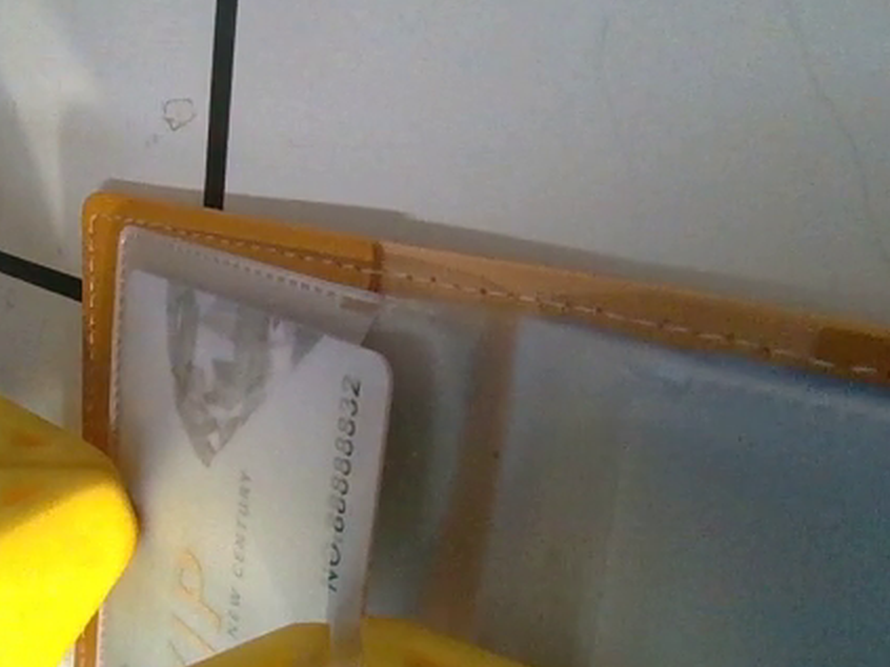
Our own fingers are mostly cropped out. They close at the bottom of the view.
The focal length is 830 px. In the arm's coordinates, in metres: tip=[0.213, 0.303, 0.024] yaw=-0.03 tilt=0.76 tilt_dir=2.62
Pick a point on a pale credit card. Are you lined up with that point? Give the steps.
Pale credit card: at (249, 413)
Spot straight below the gripper: (397, 631)
Offset right in the picture ≈ -0.017 m
Offset up in the picture ≈ 0.027 m
Picture right, in the arm's axes = (cos(yaw), sin(yaw)) = (cos(-0.03), sin(-0.03)) = (1.000, -0.030)
Picture up, in the arm's axes = (-sin(yaw), cos(yaw)) = (0.030, 1.000)
Move = offset right · picture right + offset up · picture up = -0.017 · (1.000, -0.030) + 0.027 · (0.030, 1.000) = (-0.016, 0.028) m
Target = tip + move = (0.213, 0.303) + (-0.016, 0.028) = (0.197, 0.331) m
Distance to move = √((-0.016)² + 0.028²) = 0.032 m
Lined up (within 0.02 m)? 0.032 ≥ 0.02, so no
